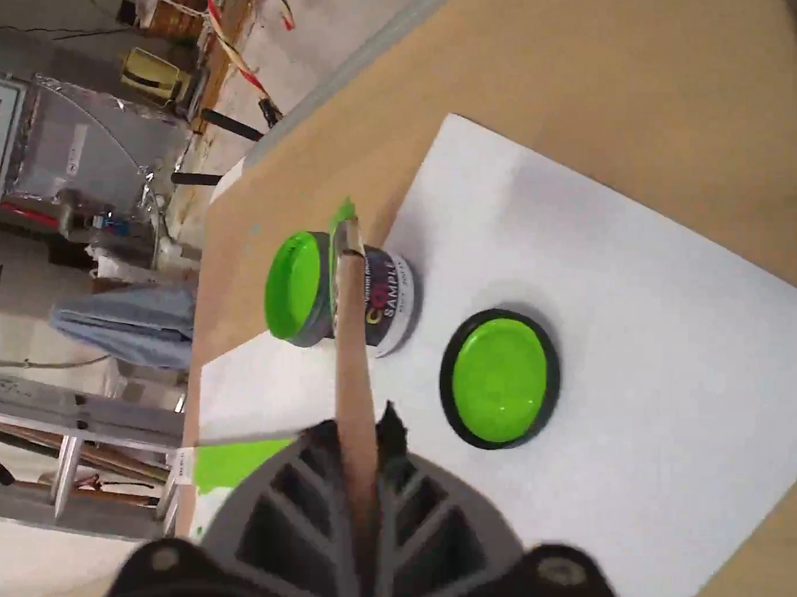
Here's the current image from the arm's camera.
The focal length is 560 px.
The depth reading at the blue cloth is 142.3 centimetres.
